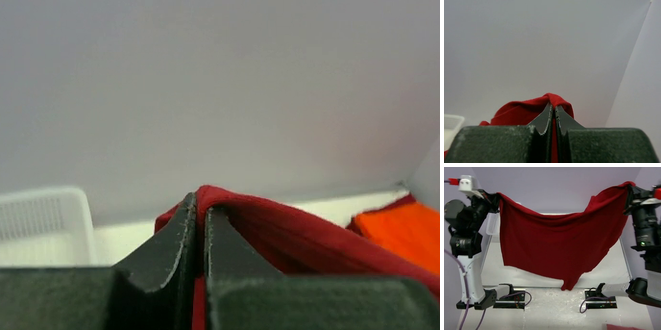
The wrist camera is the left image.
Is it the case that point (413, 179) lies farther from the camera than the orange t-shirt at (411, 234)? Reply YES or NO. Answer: YES
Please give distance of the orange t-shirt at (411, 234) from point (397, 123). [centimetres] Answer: I get 26.8 centimetres.
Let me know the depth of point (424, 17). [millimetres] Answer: Looks like 723 millimetres.
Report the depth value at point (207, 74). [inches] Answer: Approximately 26.5 inches.
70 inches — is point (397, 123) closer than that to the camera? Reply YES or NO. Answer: YES
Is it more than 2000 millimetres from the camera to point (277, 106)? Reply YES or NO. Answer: NO
